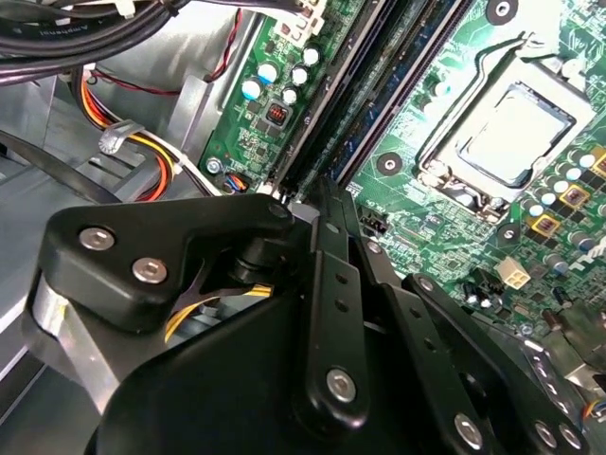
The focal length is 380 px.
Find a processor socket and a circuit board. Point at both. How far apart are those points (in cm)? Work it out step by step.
Processor socket: at (518, 116), depth ≈ 16.0 cm
Circuit board: at (247, 142), depth ≈ 17.8 cm
Gap across the image ≈ 11.9 cm
Depth gap = 17.8 - 16.0 = 1.8 cm
Straight-line distance = √(gap across the image² + depth gap²) = √(11.9² + 1.8²) = 12.0 cm
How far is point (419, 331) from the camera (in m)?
0.088
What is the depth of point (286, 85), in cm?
15.7
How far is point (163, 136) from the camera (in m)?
0.184
